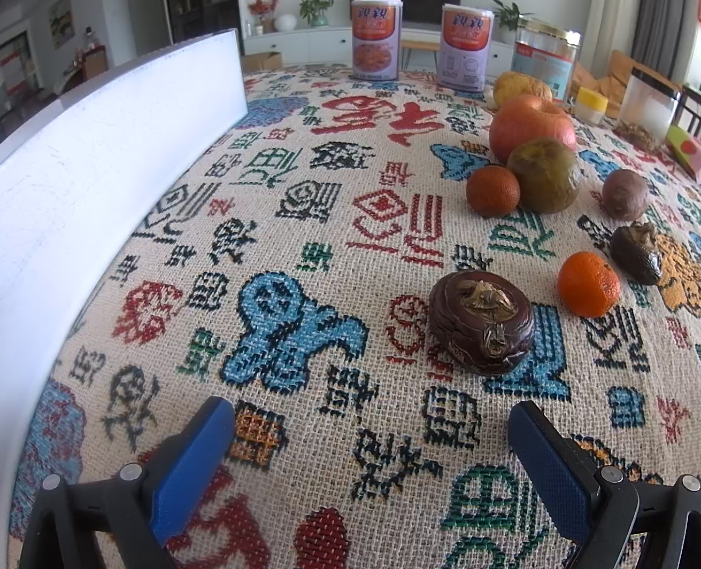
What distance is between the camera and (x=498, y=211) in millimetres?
172

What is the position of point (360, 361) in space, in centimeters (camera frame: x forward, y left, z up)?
(12.5, -0.4, -3.0)

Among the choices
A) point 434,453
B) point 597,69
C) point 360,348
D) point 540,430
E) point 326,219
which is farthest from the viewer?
point 597,69

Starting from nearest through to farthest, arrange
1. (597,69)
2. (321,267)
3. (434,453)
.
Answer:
(434,453) < (321,267) < (597,69)

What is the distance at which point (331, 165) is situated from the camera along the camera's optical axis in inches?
8.71

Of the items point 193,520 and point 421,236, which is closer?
point 193,520

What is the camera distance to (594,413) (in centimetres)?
10.1

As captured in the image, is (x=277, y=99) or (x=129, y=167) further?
(x=277, y=99)

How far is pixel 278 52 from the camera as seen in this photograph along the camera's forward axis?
227.0 centimetres

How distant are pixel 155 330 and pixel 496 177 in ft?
0.641

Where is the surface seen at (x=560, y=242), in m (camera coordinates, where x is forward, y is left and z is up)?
(0.169, -0.125, 0.028)

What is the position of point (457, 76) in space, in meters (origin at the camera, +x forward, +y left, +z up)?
(0.344, -0.130, 0.269)

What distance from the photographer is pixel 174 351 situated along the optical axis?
0.130m

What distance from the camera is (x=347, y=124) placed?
0.275m

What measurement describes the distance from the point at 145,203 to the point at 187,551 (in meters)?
0.210

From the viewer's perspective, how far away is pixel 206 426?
0.277ft

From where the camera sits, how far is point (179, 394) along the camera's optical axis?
0.117 meters

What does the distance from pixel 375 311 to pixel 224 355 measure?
6.7 centimetres

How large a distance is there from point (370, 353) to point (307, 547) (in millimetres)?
77

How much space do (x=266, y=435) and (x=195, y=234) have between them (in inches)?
5.09

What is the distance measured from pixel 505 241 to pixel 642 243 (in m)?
0.090

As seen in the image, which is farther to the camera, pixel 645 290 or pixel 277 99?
pixel 277 99

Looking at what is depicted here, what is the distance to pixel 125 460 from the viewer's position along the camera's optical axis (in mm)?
96
